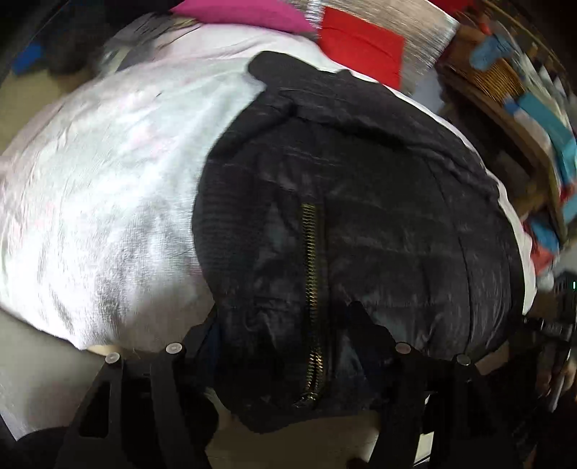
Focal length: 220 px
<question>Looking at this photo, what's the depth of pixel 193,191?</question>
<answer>15.0 centimetres</answer>
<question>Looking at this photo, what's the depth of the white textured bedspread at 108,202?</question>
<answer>12.9 centimetres</answer>
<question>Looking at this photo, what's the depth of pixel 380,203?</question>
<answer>17.2 centimetres</answer>
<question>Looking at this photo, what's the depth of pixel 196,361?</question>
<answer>6.6 centimetres</answer>
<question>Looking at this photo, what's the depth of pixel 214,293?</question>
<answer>11.4 centimetres</answer>
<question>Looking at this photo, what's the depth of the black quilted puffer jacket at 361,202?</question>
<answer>16.6 centimetres</answer>
